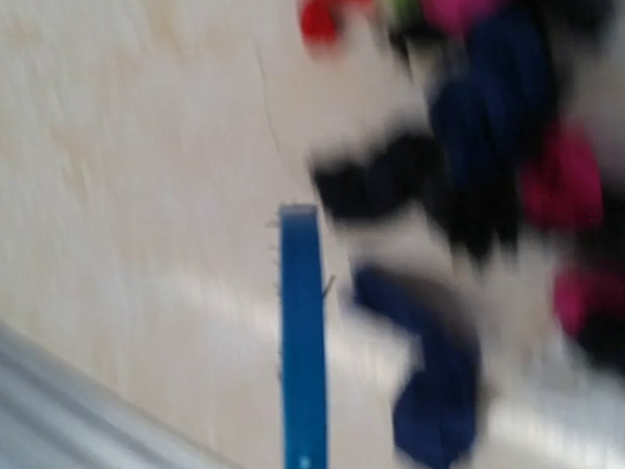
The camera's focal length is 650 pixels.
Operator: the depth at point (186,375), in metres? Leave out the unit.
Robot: 0.323
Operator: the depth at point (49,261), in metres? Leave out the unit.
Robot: 0.365
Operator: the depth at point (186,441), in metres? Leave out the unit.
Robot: 0.325
